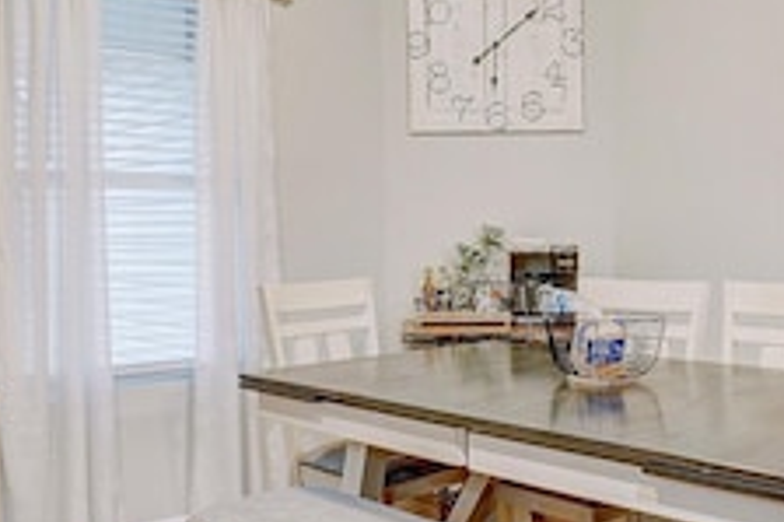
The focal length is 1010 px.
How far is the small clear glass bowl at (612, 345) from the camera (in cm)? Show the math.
Endpoints: (548, 348), (663, 348)
Actual span ≈ 27.5 cm
Span in pixels = 663 - 548 = 115 px
Distance from the camera = focal length × actual span / span in pixels = 1010 × 27.5 / 115 = 241.5 cm
